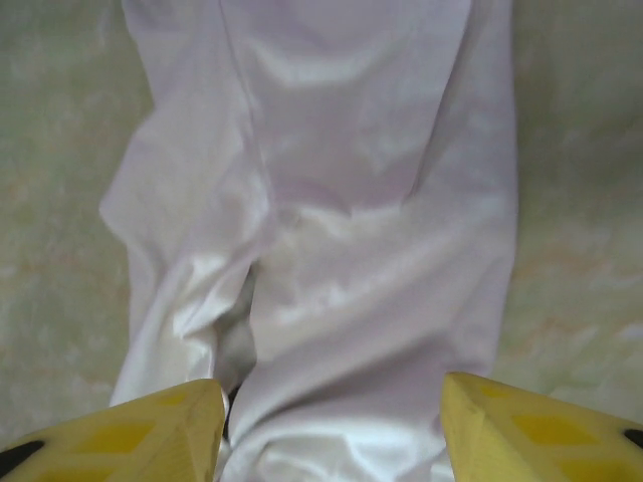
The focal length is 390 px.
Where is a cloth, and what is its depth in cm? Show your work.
Location: (317, 171)
Edge pixels: (124, 241), (513, 241)
Apparent size = 513 - 124 = 389 px
True size ≈ 21.6 cm
Depth = focal length * true size / apparent size = 390 * 21.6 / 389 = 21.7 cm
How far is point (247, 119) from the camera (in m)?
0.21
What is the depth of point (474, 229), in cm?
20.2
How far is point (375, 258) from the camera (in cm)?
21.7
